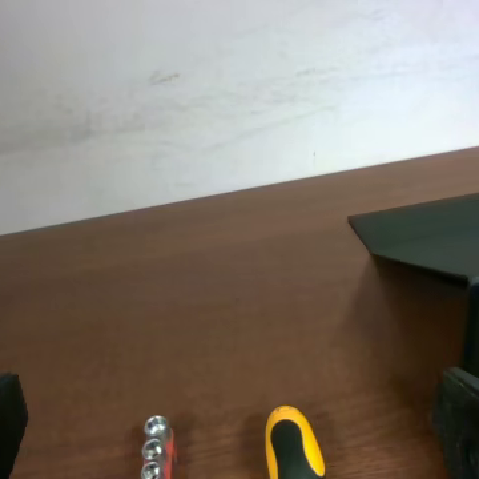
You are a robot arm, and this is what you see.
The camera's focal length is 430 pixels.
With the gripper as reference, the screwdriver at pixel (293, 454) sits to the right.
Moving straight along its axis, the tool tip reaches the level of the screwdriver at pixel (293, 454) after 8.6 centimeters.
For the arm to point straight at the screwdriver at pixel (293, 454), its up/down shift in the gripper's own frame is 13.2 centimeters down.
